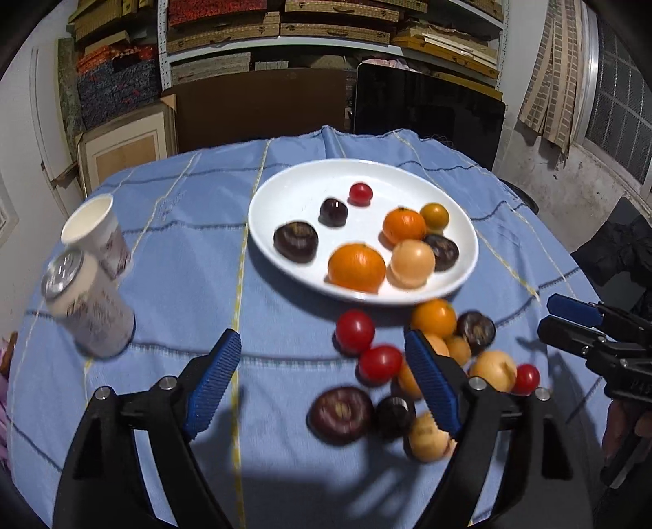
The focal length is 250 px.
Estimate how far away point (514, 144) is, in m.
1.110
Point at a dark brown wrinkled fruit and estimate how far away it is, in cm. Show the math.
Position in the image: (295, 239)
Edge pixels: (273, 238), (317, 244)
Apparent size = sqrt((317 - 273)^2 + (244 - 238)^2) = 44 px
True size ≈ 4.2 cm
Depth = focal length * true size / apparent size = 250 * 4.2 / 44 = 23.9 cm
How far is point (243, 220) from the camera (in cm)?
29.4
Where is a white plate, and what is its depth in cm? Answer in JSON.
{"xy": [295, 193], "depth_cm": 31.0}
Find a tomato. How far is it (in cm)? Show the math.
Position in the image: (354, 327)
Edge pixels: (338, 343), (371, 320)
Apparent size = sqrt((371 - 338)^2 + (343 - 320)^2) = 40 px
True size ≈ 3.0 cm
Depth = focal length * true size / apparent size = 250 * 3.0 / 40 = 18.8 cm
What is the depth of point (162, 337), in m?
0.182
